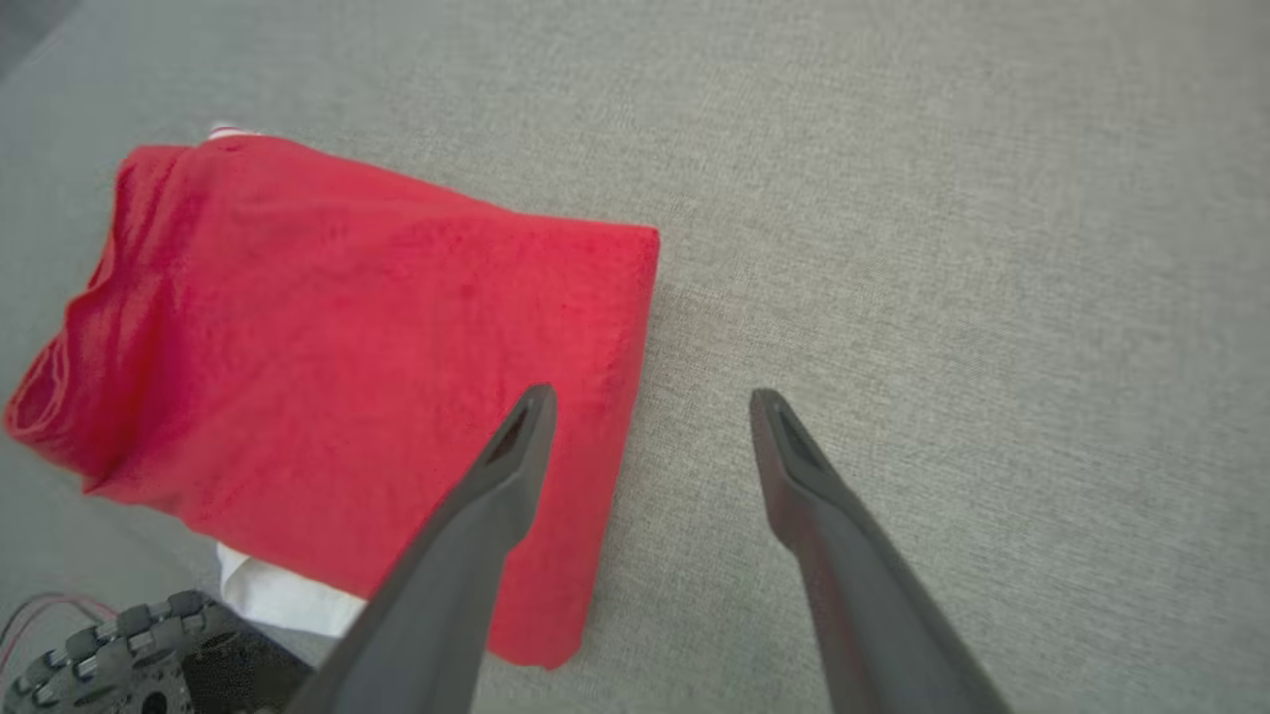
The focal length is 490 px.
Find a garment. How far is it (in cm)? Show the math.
Pixel: (347, 377)
Opposite edges: (283, 566), (379, 168)
Size in pixels = √((379 - 283)² + (566 - 168)²) = 409 px
Actual size ≈ 14.1 cm
Distance = focal length × actual size / size in pixels = 490 × 14.1 / 409 = 16.9 cm
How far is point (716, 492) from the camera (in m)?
0.16
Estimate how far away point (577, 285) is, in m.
0.14
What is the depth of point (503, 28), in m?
0.25
